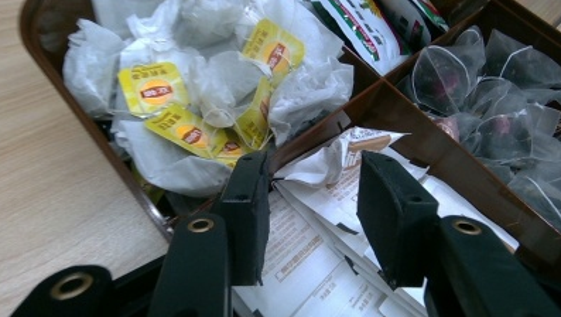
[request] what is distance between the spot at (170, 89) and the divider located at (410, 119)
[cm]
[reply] Roughly 12.4 cm.
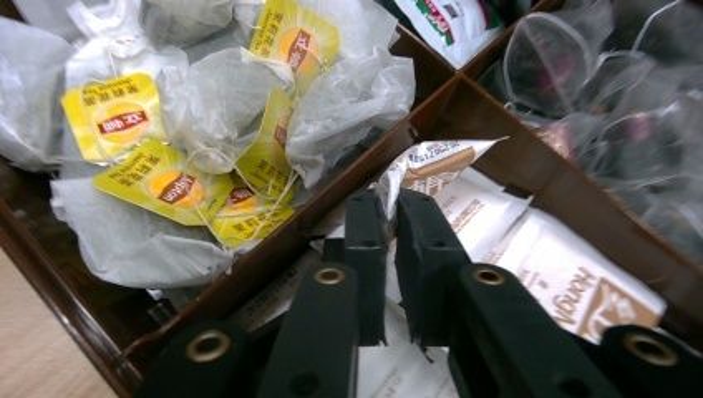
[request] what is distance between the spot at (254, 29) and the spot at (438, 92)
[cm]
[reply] Roughly 7.2 cm.
